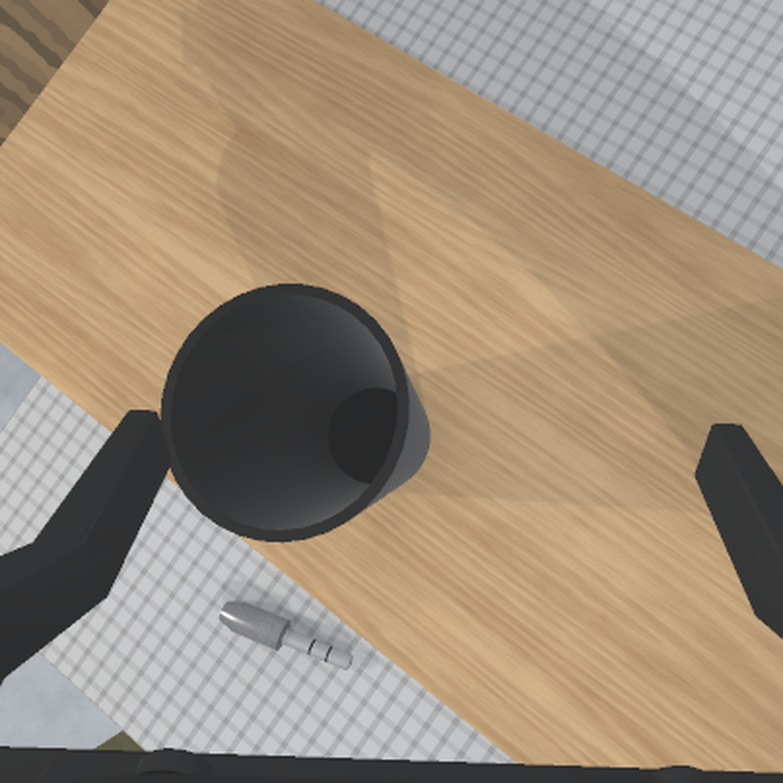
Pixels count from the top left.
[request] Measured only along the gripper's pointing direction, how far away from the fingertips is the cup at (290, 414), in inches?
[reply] I'd say 4.3 in.
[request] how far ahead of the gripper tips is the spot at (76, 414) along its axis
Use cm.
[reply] The spot at (76, 414): 15.5 cm.
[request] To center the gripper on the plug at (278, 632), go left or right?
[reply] Left!
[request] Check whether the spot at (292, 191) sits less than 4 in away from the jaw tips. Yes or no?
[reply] No
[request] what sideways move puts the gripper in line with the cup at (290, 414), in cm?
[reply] Around 5.3 cm to the left.
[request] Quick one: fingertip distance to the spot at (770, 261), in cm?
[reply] It measures 22.6 cm.
